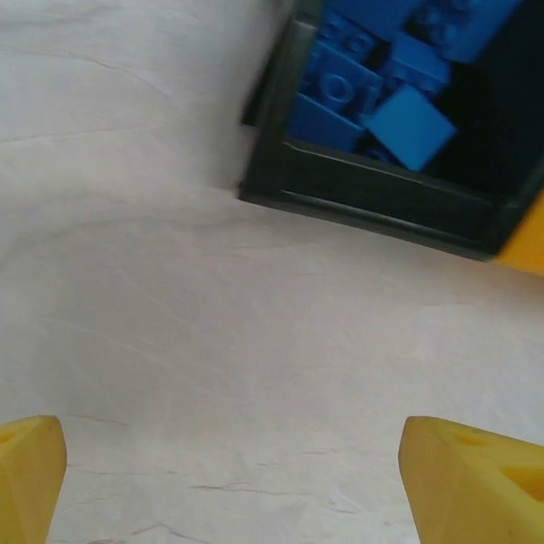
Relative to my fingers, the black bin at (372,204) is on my right.
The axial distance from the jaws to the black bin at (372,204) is 10 centimetres.
